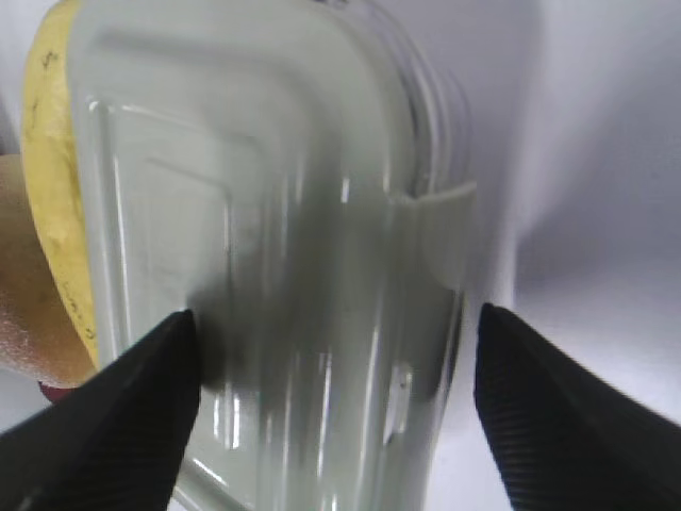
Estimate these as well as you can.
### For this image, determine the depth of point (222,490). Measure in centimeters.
approx. 13.0 cm

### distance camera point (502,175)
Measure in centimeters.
approx. 12.6 cm

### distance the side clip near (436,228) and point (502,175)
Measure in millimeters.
approx. 45 mm

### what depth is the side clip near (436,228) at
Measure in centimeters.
approx. 9.0 cm

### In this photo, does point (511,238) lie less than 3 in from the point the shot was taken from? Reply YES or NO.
NO

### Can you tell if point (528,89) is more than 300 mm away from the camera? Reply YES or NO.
NO

